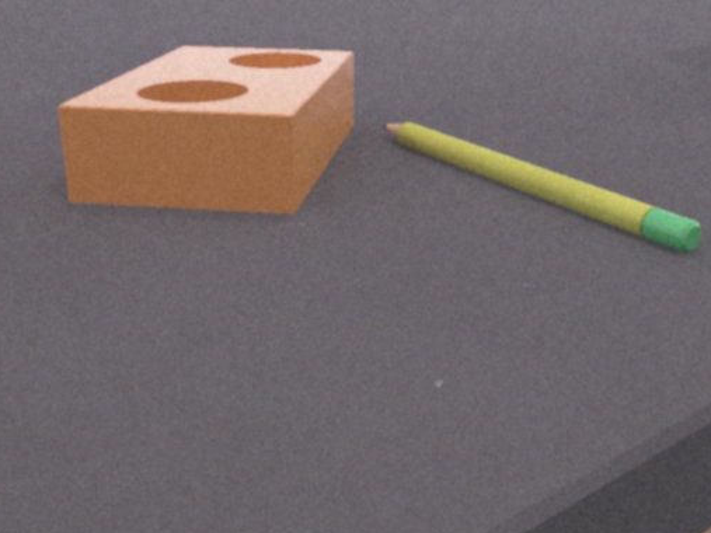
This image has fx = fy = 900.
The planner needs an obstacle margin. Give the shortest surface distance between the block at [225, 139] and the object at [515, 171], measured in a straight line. 1.3 cm
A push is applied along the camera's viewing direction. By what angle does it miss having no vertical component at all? 23°
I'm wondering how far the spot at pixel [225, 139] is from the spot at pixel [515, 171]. 8.7 cm
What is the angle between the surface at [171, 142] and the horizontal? 90°
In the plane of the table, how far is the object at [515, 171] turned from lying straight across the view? 57°
